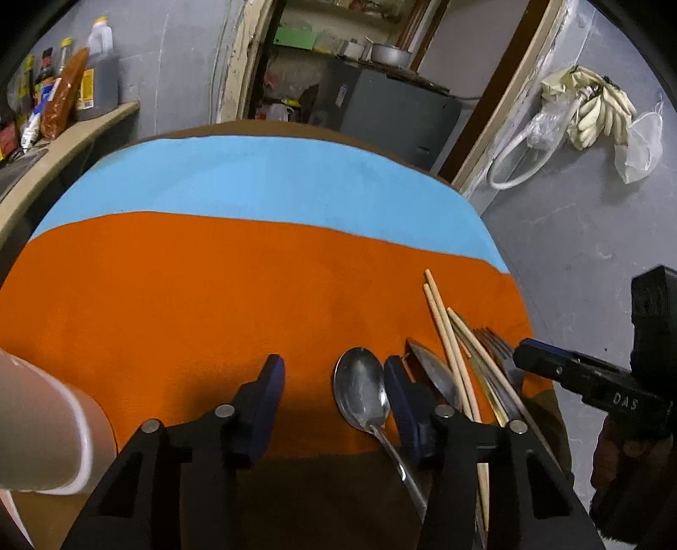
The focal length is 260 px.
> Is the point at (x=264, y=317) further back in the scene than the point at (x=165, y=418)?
yes
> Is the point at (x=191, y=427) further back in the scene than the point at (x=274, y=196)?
no
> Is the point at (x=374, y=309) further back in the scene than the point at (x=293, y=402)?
yes
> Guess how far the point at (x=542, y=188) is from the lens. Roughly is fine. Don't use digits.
five hundred thirty-seven millimetres
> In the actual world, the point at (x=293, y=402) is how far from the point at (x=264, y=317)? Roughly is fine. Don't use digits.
forty-eight millimetres
